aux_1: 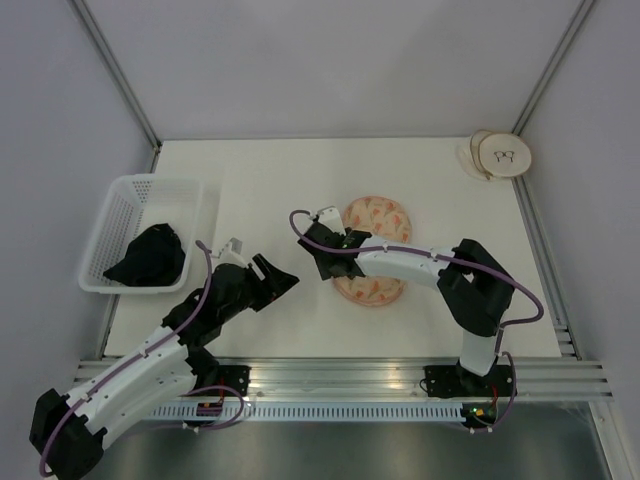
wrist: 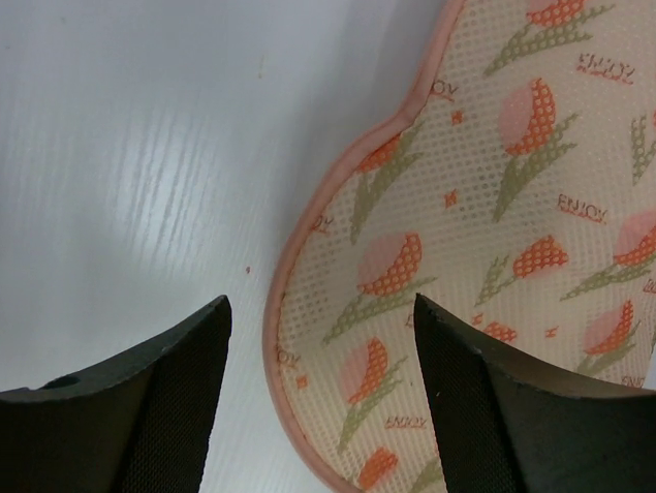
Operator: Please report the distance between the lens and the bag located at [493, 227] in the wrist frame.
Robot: Its depth is about 157 mm.
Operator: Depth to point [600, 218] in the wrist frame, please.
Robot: Roughly 158 mm.
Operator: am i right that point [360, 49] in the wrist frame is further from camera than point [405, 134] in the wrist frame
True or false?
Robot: true
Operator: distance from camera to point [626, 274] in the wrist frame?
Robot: Its depth is about 170 mm.
